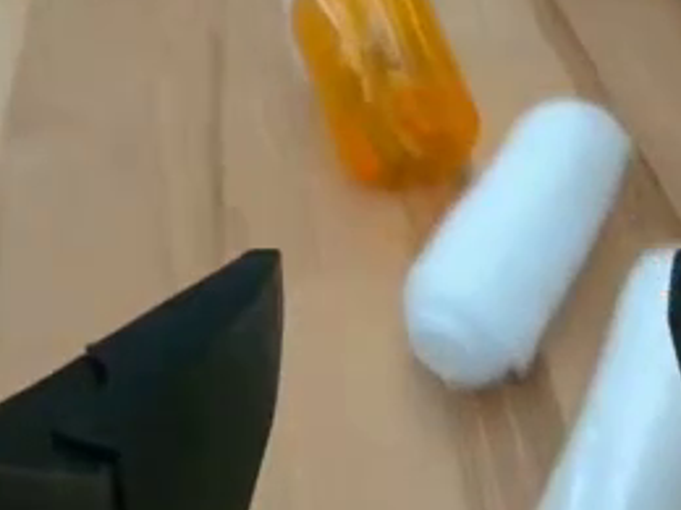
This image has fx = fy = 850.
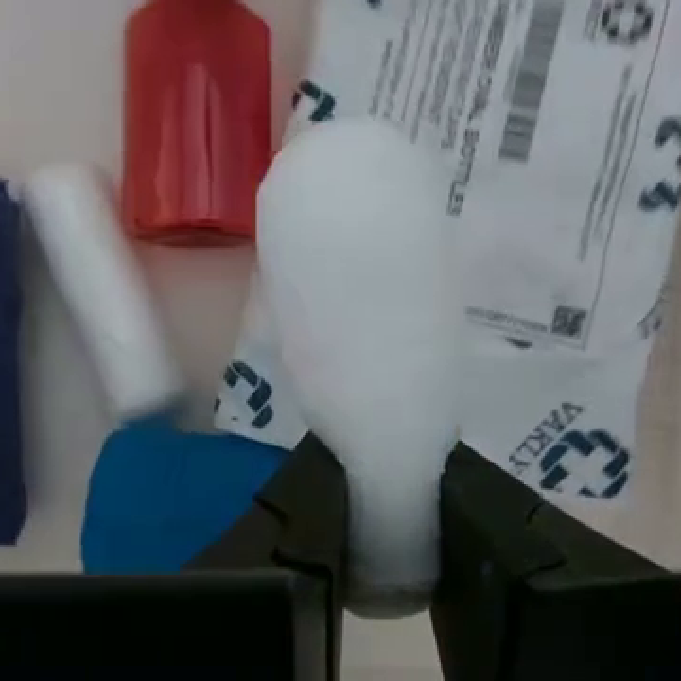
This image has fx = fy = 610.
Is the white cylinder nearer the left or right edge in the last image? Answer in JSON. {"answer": "left"}
